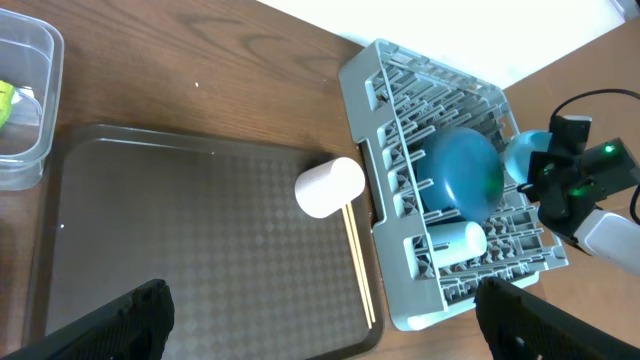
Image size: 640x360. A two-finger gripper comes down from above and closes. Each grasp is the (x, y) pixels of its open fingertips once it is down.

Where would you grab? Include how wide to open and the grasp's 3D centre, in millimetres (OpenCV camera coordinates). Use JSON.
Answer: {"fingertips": [[319, 158], [347, 211]], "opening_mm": 84, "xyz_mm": [15, 6, 457]}

